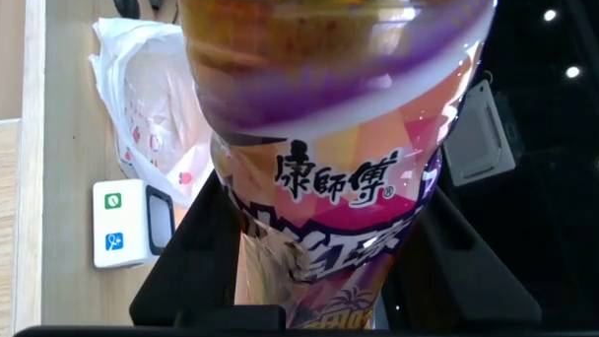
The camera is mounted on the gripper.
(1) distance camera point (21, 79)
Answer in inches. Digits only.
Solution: 11.3
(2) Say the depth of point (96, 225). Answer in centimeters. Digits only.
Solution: 33.3
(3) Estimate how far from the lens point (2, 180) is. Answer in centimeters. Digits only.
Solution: 25.9
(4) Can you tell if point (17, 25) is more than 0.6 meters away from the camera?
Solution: No.
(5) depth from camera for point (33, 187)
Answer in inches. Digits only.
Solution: 10.8
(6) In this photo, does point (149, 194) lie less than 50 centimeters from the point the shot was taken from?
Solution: Yes.
